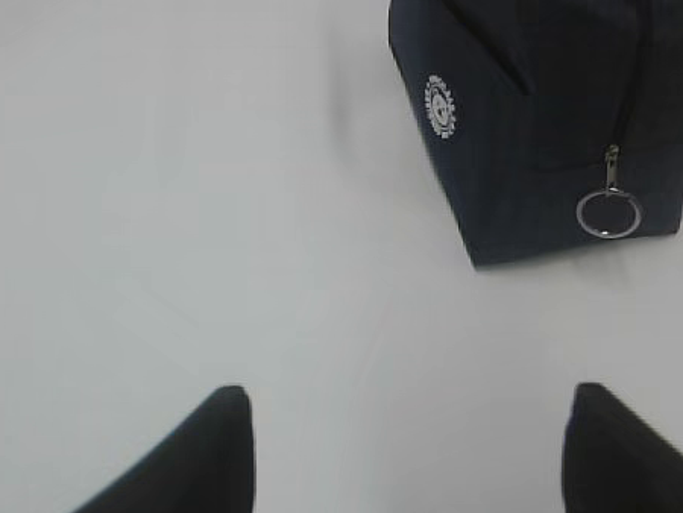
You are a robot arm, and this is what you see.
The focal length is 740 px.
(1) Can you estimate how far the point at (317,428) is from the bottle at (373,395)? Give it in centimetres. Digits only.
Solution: no bottle in this image
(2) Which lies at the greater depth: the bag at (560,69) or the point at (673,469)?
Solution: bag at (560,69)
